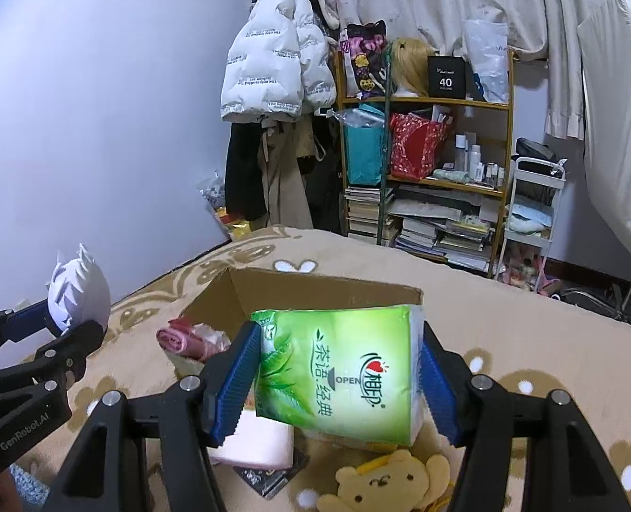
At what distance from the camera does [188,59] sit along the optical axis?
3.364 feet

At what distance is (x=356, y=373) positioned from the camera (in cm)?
9.5

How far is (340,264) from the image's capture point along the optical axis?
556 millimetres

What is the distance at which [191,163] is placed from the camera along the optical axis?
4.038ft

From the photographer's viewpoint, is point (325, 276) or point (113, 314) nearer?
point (325, 276)

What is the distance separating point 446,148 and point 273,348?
1179 mm

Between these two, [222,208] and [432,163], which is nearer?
[432,163]

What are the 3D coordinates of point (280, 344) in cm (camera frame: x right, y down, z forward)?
(-1.4, 3.6, 11.3)

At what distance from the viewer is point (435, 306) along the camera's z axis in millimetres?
421

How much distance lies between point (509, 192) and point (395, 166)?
1.505ft

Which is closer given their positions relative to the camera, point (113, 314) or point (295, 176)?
point (113, 314)

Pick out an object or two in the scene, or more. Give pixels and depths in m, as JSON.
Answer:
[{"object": "seemingly widthwise tissue pack", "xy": [337, 372], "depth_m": 0.098}]

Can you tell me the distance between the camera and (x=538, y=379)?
25.8cm

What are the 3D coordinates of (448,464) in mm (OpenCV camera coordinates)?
(116, 191, 189)

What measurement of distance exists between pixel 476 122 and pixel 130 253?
164.4 cm

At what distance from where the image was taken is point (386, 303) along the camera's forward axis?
30.4 centimetres

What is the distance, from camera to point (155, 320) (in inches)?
17.10

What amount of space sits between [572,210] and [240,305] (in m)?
1.345
